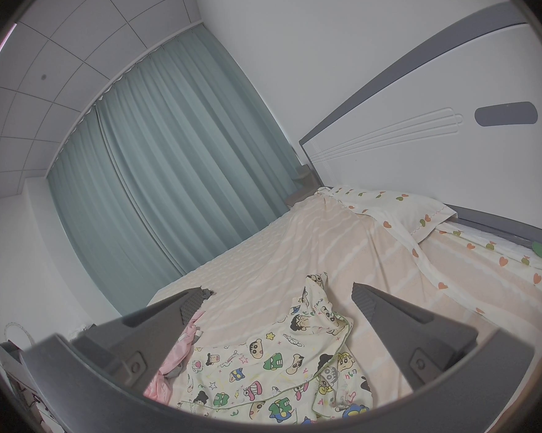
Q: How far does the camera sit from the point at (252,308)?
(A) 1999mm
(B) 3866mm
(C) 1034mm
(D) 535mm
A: D
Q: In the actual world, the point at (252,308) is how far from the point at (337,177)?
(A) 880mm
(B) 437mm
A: A
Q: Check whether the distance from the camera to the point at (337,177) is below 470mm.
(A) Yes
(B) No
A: B
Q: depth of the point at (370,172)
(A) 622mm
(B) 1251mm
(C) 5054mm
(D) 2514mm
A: A
